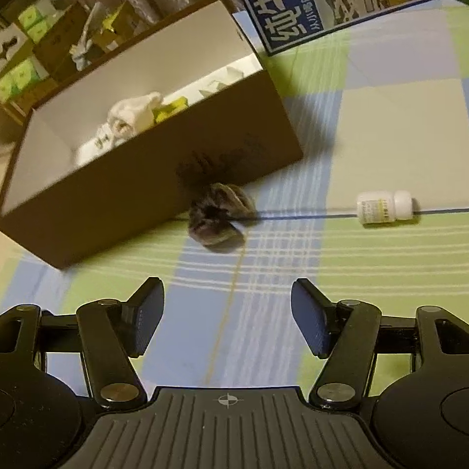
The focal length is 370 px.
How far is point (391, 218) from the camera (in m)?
0.277
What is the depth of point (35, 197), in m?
0.338
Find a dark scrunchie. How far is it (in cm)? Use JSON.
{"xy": [219, 216], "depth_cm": 35.0}
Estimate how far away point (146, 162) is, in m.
0.335
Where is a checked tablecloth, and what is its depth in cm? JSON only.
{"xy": [400, 132], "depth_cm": 33.3}
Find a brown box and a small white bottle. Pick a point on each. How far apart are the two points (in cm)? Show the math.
Brown box: at (149, 176), depth ≈ 35.0 cm
Small white bottle: at (385, 206), depth ≈ 27.7 cm
Gap in the image plane ≈ 20.3 cm
Depth gap = 35.0 - 27.7 = 7.3 cm
Total distance = √(gap in the image plane² + depth gap²) = √(20.3² + 7.3²) = 21.6 cm
